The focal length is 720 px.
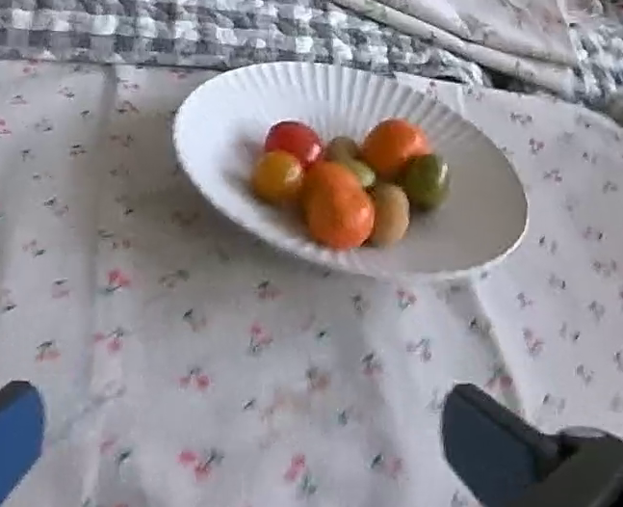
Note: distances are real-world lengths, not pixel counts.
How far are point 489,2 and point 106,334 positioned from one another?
498 millimetres

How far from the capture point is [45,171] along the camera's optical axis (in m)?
0.399

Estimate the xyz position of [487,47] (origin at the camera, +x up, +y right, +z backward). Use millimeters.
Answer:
(176, 155, -590)

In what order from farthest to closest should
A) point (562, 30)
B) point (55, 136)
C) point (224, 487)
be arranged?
point (562, 30)
point (55, 136)
point (224, 487)

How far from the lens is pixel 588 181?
0.500 metres

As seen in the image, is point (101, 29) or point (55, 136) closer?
point (55, 136)

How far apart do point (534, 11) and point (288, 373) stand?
47.2 cm

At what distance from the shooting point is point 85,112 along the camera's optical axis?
0.454 metres

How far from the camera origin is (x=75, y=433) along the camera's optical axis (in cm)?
28.0

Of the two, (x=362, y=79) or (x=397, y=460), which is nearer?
(x=397, y=460)

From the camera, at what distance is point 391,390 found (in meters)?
0.334

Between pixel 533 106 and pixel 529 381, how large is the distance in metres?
0.281

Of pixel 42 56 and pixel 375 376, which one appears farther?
pixel 42 56

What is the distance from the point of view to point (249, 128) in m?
0.443

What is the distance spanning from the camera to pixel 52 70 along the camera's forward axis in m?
0.479

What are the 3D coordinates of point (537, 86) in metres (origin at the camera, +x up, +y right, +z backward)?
(0.142, 0.198, -0.588)

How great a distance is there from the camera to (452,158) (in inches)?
18.18

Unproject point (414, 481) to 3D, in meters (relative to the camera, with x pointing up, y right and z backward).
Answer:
(-0.098, 0.046, -0.297)

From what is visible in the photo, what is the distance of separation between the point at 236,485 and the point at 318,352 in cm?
8.8

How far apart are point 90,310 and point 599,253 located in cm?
32.0

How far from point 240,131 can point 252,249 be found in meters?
0.086

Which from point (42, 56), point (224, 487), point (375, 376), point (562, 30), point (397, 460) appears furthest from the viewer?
point (562, 30)

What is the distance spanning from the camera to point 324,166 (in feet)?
1.306
